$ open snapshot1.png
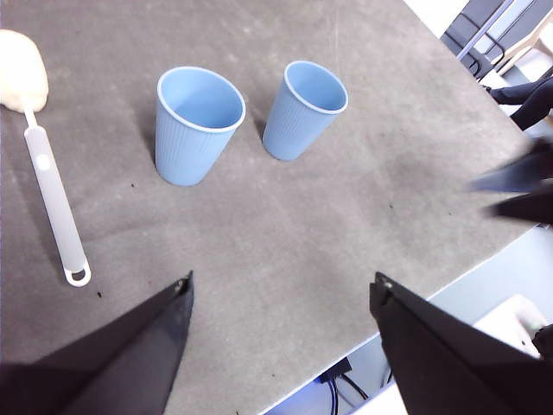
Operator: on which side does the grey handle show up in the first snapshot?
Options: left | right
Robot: left
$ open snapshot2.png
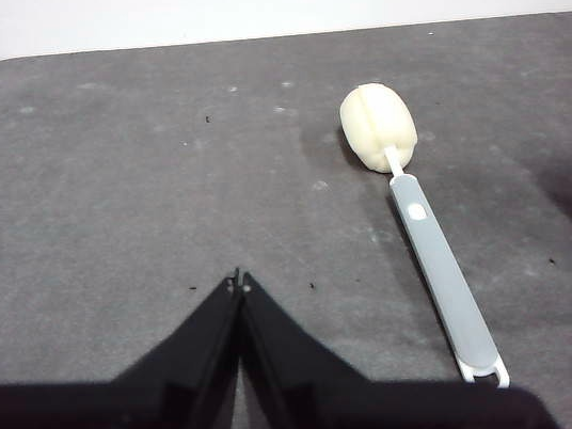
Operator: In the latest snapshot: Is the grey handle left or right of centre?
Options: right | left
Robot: right
